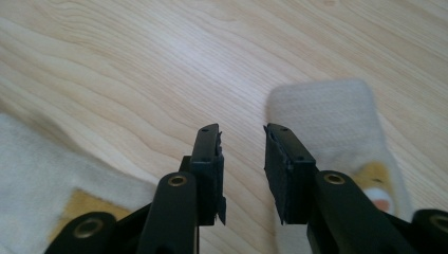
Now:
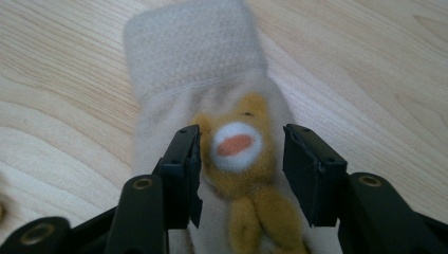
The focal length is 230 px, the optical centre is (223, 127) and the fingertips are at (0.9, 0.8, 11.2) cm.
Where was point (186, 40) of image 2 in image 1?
[328, 113]
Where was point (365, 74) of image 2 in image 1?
out of view
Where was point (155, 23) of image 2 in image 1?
[303, 96]
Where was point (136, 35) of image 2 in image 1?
[286, 103]
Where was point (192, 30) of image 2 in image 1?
[333, 106]
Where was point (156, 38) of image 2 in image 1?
[304, 108]
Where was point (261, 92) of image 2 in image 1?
[382, 163]
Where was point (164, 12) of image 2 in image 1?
[309, 88]
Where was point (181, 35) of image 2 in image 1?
[324, 109]
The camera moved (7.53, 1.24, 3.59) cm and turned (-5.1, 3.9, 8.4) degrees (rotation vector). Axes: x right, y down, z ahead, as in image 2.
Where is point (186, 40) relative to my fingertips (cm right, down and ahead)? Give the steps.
In image 1: (328, 113)
Lens distortion: small
Corrected for the turn = (328, 113) rotated by (5.1, -3.9, -8.4) degrees = (306, 79)
Disparity in x = 306 - 186 = 120 px
Pixels from centre = 306 - 223 = 83 px
Depth = (focal length * move right - pixels from centre * move ahead) / disparity = (230 * 7.53 - 83 * 3.59) / 120 = (1731.9 - 297.97) / 120 = 1433.93 / 120 = 11.9 cm
Right of the camera = (x - centre x) * depth / focal length = (186 - 223) * 11.9 / 230 = -1.9 cm
Down from the camera = (y - centre y) * depth / focal length = (40 - 127) * 11.9 / 230 = -4.5 cm
From the fingertips = (right, down, depth) - fingertips = (-1.9, -4.5, 11.9) - (0.9, 0.8, 11.2) = (-2.8, -5.3, 0.7) cm
Is that point where the fingertips would close? no
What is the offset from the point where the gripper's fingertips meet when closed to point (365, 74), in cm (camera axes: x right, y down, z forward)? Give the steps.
In image 1: out of view, so can't triangulate
Depth ≈ 14.1 cm
Right of the camera = (x - centre x) * depth / focal length = (365 - 223) * 14.1 / 230 = 8.7 cm
Down from the camera = (y - centre y) * depth / focal length = (74 - 127) * 14.1 / 230 = -3.2 cm
From the fingertips = (right, down, depth) - fingertips = (8.7, -3.2, 14.1) - (0.9, 0.8, 11.2) = (7.8, -4.0, 2.9) cm
Is that point where the fingertips would close? no
